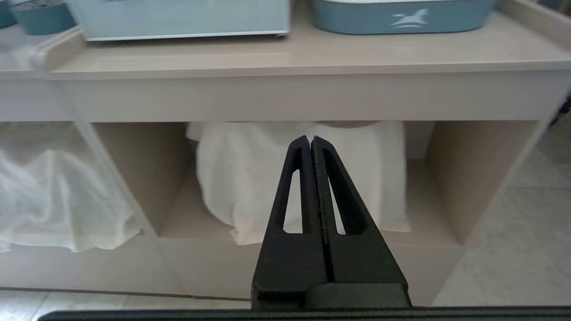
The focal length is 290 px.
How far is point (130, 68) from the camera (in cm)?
46.9
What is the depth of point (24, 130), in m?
0.86
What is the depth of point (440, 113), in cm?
48.4
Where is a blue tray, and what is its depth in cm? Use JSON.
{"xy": [353, 17], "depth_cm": 50.9}
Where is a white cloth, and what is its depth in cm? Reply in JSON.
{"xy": [242, 147], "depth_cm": 68.8}
